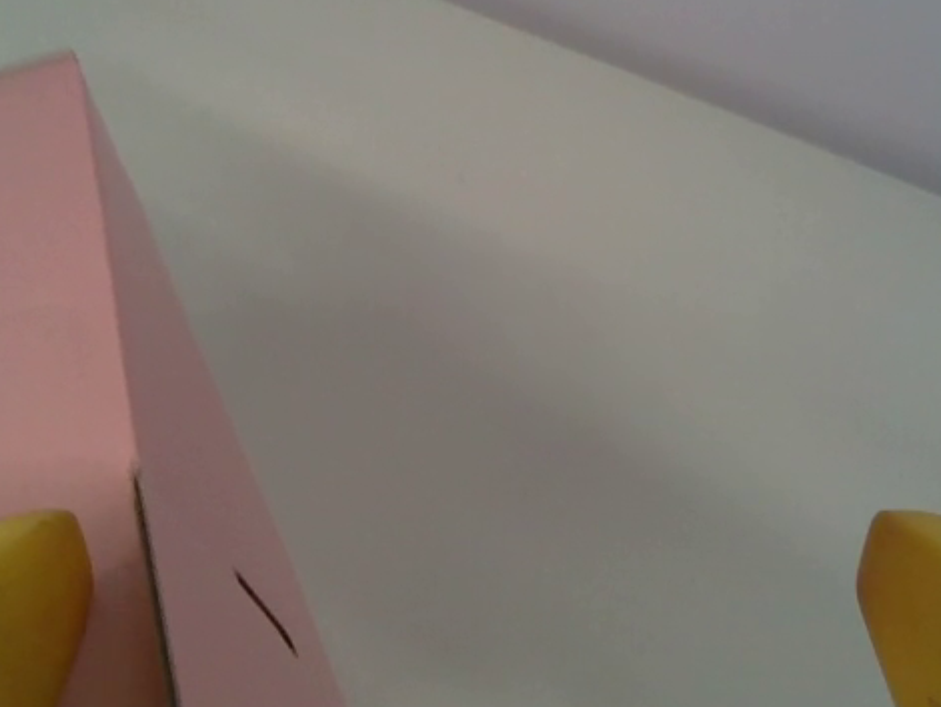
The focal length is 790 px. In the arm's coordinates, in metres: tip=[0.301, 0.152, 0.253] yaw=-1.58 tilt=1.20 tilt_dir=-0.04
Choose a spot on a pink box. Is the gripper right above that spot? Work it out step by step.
Pink box: at (37, 379)
Where the gripper would land: below the image
Gap right in the image ≈ -0.073 m
Gap up in the image ≈ 0.035 m
Image right, in the arm's axes = (cos(yaw), sin(yaw)) = (cos(-1.58), sin(-1.58)) = (-0.009, -1.000)
Image up, in the arm's axes = (-sin(yaw), cos(yaw)) = (1.000, -0.009)
Move = gap right × image right + gap up × image up = -0.073 × (-0.009, -1.000) + 0.035 × (1.000, -0.009) = (0.036, 0.073) m
Goal = tip + move = (0.301, 0.152) + (0.036, 0.073) = (0.337, 0.225) m
Distance to move = √(0.036² + 0.073²) = 0.081 m
Lined up (within 0.02 m)? 0.081 ≥ 0.02, so no
